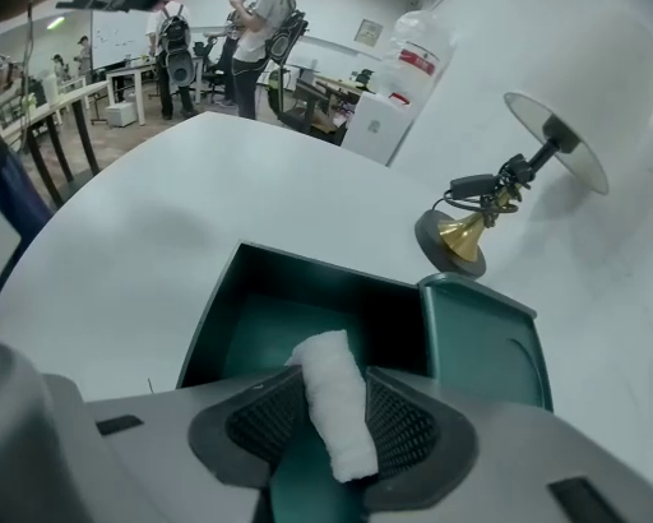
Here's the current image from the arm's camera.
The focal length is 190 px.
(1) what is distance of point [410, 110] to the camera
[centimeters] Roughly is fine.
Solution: 81
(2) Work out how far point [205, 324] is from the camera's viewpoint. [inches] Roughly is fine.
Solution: 3
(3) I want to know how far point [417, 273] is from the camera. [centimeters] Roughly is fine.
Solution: 23
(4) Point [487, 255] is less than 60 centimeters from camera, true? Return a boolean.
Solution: True
